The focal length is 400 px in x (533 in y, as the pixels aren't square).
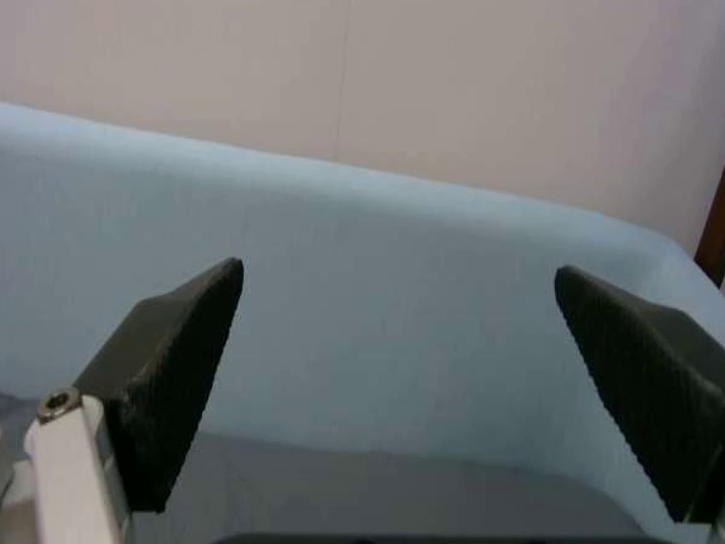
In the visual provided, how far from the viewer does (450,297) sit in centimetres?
34.4

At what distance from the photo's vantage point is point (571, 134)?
445 millimetres

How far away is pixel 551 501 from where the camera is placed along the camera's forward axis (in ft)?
1.255

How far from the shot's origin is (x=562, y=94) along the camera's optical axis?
43.6 cm

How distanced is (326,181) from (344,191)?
17mm

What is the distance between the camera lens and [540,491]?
38.8 cm

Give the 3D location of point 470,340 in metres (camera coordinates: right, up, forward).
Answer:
(0.098, -0.046, 0.356)

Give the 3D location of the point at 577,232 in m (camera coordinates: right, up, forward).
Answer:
(0.189, 0.026, 0.345)

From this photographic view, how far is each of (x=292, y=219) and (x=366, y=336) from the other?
0.100m

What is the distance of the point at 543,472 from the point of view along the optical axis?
402 mm

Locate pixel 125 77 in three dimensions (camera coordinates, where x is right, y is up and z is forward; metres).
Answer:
(-0.251, 0.154, 0.420)

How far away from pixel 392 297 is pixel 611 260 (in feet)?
0.643

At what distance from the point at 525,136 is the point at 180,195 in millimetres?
360

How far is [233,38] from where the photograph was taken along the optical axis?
416mm

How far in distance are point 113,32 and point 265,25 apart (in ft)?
0.516

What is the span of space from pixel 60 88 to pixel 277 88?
23.0 centimetres

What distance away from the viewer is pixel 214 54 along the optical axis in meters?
0.418

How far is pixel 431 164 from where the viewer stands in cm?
44.7
